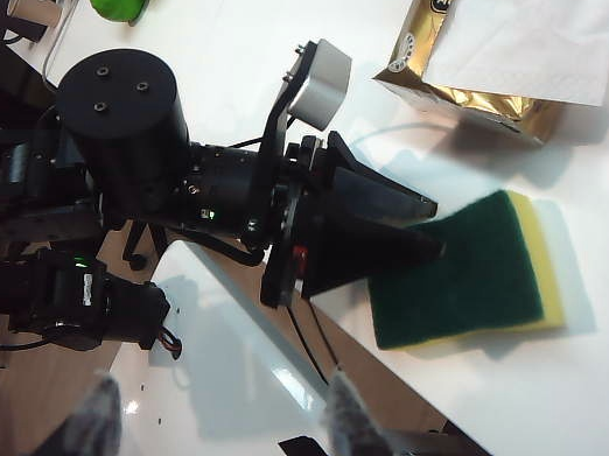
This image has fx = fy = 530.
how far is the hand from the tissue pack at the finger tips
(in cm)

25.1 cm

